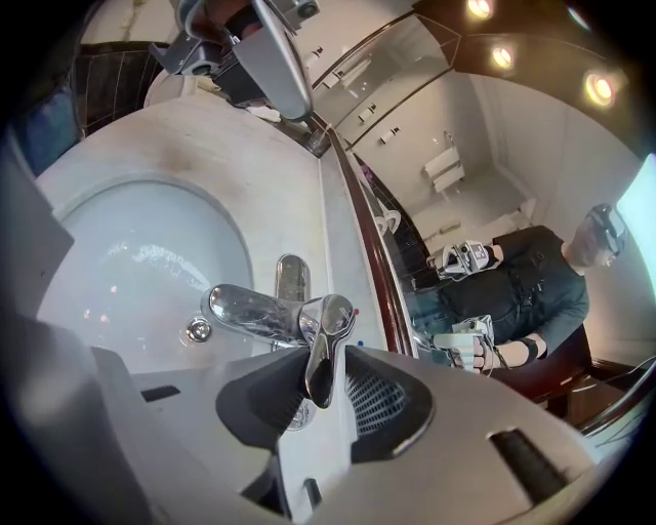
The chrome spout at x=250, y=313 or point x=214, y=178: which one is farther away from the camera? point x=214, y=178
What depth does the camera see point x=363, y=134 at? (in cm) 98.9 cm
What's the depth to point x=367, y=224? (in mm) 300 mm
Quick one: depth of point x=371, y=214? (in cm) 30.4 cm
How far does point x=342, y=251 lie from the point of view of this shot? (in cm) 33.2 cm
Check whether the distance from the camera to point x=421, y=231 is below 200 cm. yes
